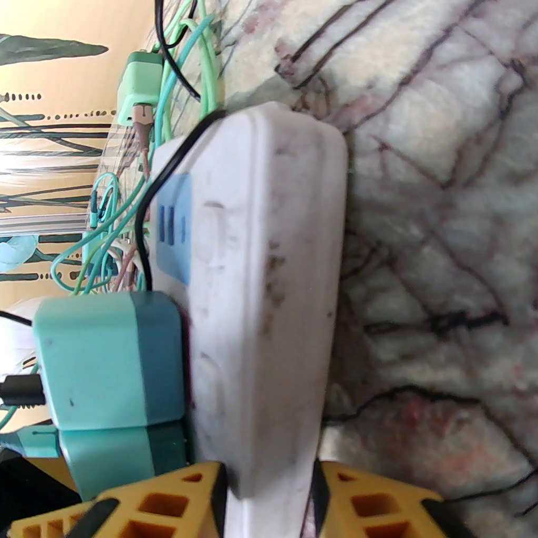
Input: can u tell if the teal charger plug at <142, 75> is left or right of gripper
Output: left
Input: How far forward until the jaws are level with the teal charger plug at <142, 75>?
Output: approx. 17.6 centimeters
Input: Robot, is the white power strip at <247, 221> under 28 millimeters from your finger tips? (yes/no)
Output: no
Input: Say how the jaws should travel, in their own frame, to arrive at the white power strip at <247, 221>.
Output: left 0.8 centimeters, up 6.0 centimeters, forward 1.4 centimeters
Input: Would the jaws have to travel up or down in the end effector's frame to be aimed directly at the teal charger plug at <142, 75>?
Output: up
